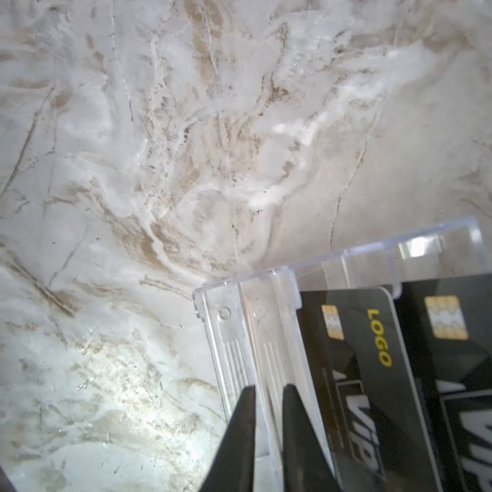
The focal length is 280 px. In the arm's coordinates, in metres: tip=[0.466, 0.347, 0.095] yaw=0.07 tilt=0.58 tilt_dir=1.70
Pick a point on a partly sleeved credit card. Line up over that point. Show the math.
Partly sleeved credit card: at (459, 374)
Where the gripper would land: (276, 349)
Offset right in the image ≈ 0.051 m
Offset up in the image ≈ 0.015 m (measured parallel to the ground, though from here the point appears below the landing spot)
Image right, in the arm's axes = (cos(yaw), sin(yaw)) = (cos(0.07), sin(0.07)) = (0.998, 0.070)
Image up, in the arm's axes = (-sin(yaw), cos(yaw)) = (-0.070, 0.998)
Move = offset right · image right + offset up · image up = 0.051 · (0.998, 0.070) + 0.015 · (-0.070, 0.998) = (0.050, 0.019) m
Target = tip + move = (0.466, 0.347) + (0.050, 0.019) = (0.516, 0.366) m
Distance to move = √(0.050² + 0.019²) = 0.053 m
Already lined up (within 0.02 m)? 0.053 ≥ 0.02, so no
